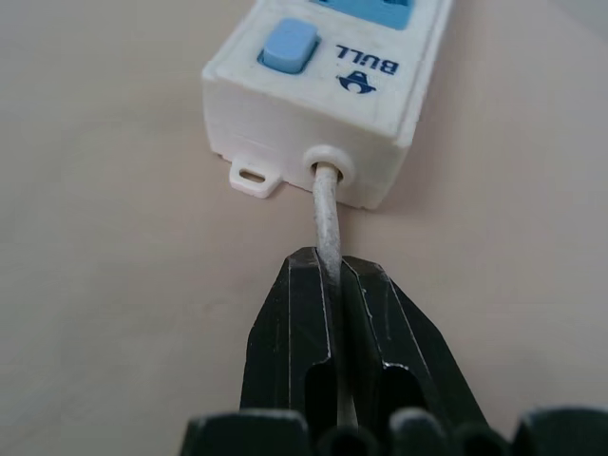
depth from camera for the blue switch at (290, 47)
~0.113 m.
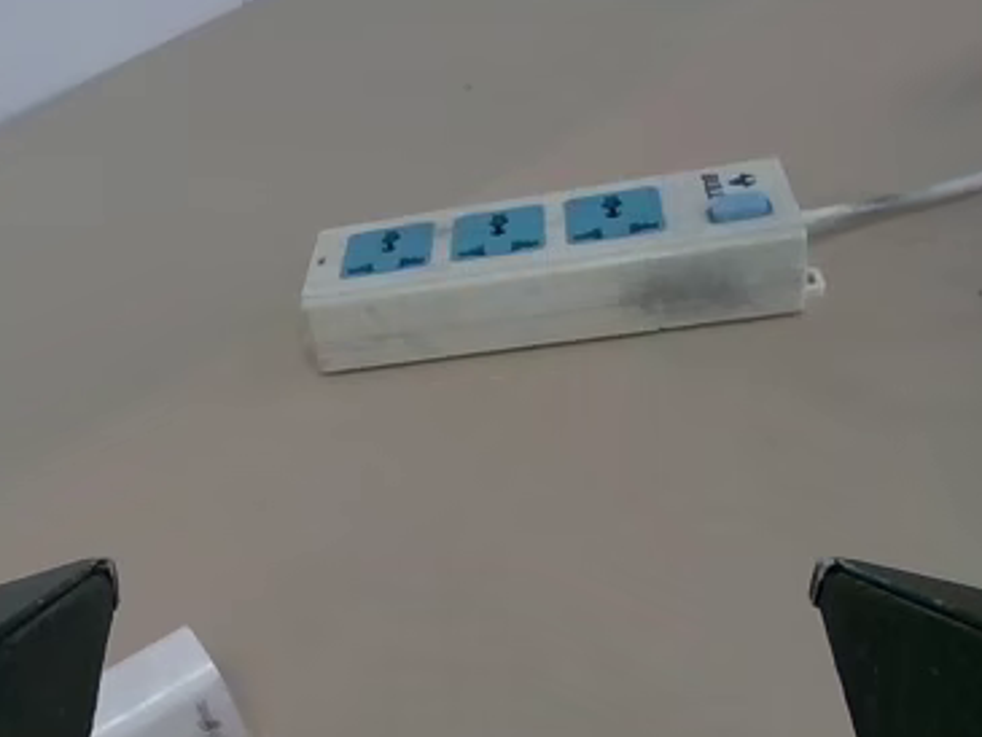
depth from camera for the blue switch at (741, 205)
~0.347 m.
